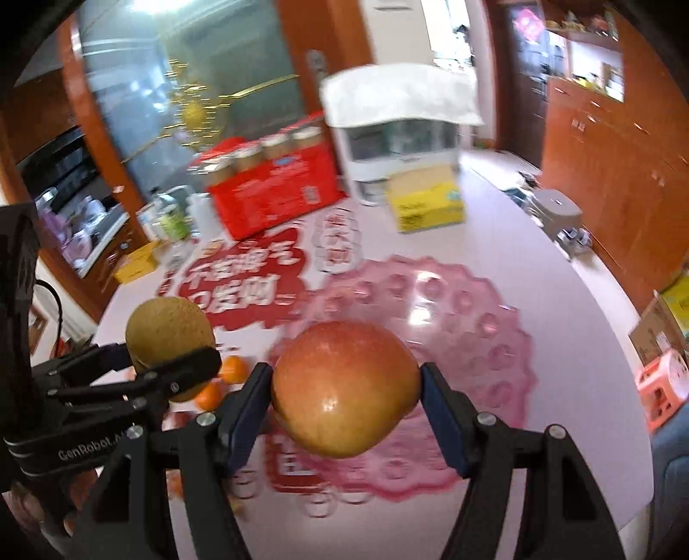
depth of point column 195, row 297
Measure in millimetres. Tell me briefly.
Around 484 mm.
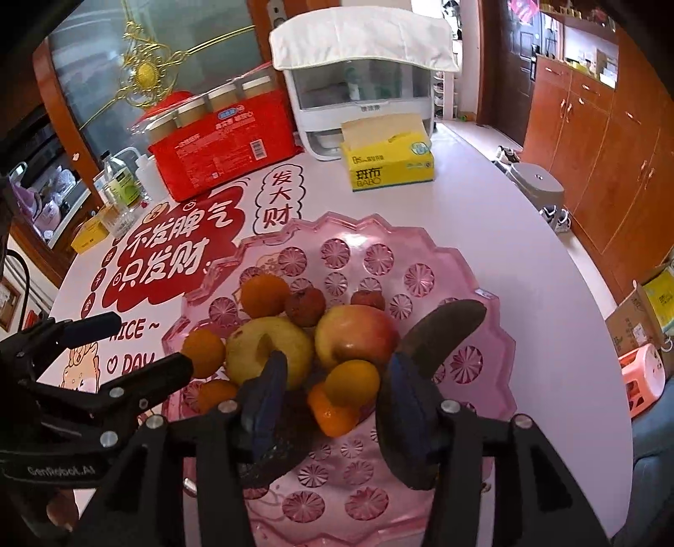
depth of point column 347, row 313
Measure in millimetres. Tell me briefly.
Around 185 mm.
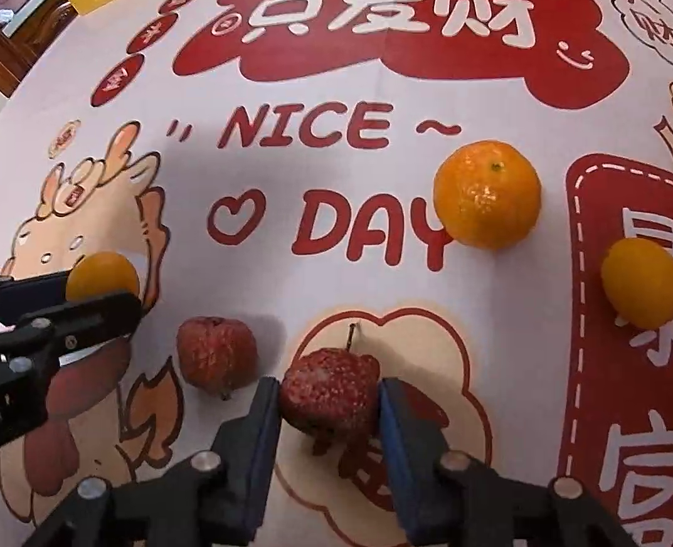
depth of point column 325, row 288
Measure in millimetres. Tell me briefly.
Around 150 mm.
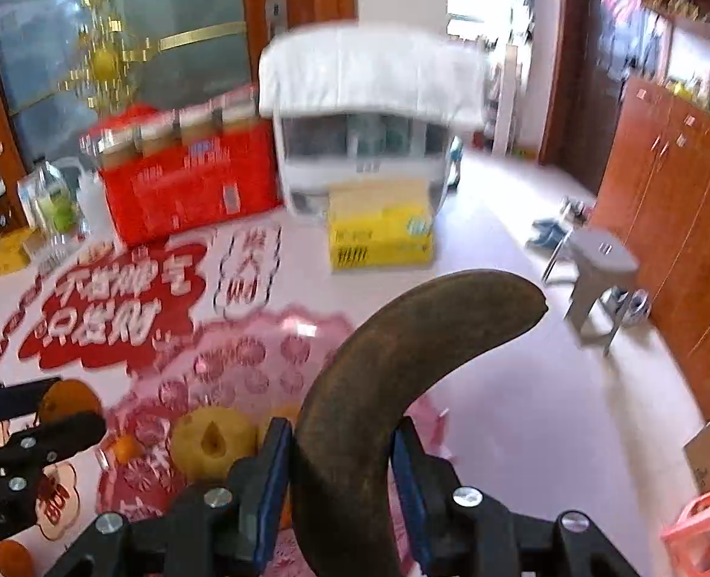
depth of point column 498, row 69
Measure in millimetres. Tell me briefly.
Around 2434 mm.
